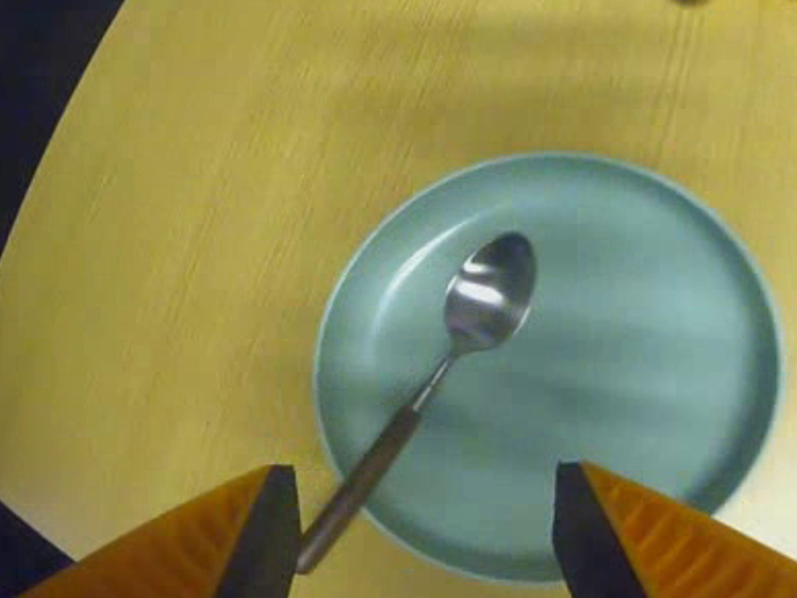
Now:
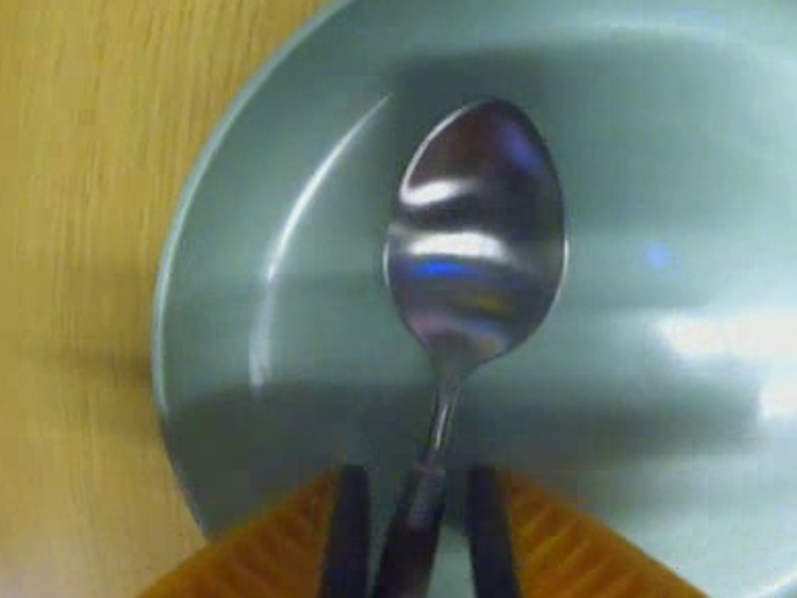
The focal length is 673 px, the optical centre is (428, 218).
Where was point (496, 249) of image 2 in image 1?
[496, 299]
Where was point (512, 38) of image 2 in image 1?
[527, 205]
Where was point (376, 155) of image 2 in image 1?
[446, 248]
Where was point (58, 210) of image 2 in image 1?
[261, 237]
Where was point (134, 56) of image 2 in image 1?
[332, 164]
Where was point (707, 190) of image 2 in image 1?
[598, 297]
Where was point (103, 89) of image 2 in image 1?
[309, 177]
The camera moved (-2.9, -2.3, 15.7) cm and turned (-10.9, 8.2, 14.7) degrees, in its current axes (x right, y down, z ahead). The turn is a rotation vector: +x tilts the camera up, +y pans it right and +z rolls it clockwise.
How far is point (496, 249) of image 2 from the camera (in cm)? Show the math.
Match in image 1: (496, 299)
Lens distortion: too large to triangulate
Depth by eye ≈ 14.1 cm
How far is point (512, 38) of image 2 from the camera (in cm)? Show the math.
Match in image 1: (527, 205)
Lens distortion: too large to triangulate
Depth by eye ≈ 15.0 cm
